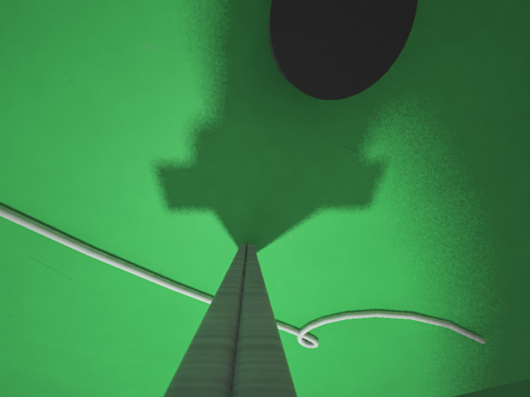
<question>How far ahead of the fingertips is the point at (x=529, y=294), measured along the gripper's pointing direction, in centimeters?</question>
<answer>roughly 0.7 centimeters</answer>
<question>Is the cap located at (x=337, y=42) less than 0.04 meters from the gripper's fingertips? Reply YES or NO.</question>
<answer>NO</answer>
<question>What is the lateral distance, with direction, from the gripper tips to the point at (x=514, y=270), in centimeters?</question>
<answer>right 17.9 centimeters</answer>
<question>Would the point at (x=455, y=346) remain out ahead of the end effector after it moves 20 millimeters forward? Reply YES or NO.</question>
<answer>NO</answer>
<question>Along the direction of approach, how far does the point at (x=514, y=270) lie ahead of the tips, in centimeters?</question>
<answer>roughly 0.6 centimeters</answer>
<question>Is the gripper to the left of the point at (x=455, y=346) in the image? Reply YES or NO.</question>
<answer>YES</answer>
